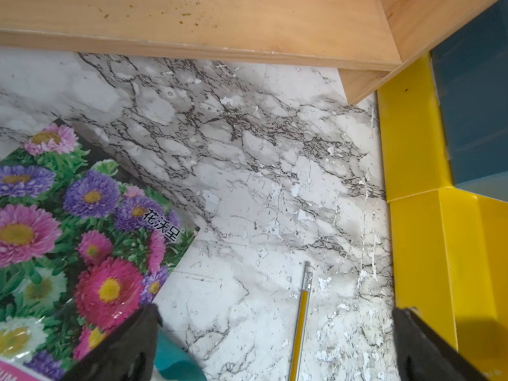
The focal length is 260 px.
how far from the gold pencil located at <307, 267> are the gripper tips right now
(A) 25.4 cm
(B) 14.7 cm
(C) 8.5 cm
B
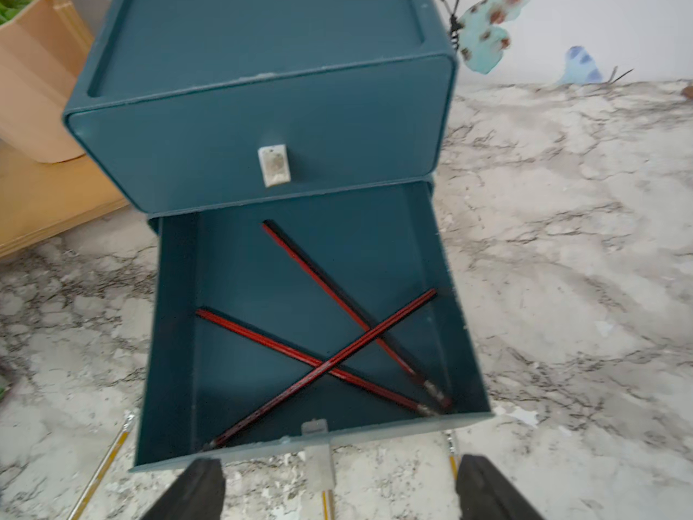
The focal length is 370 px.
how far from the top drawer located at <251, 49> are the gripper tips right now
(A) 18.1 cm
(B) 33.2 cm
A
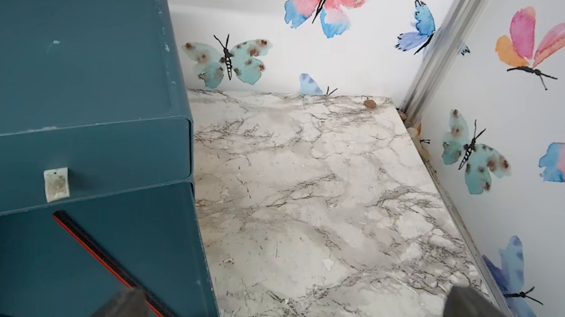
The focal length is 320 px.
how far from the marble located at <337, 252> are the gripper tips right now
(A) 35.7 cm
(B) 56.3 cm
A
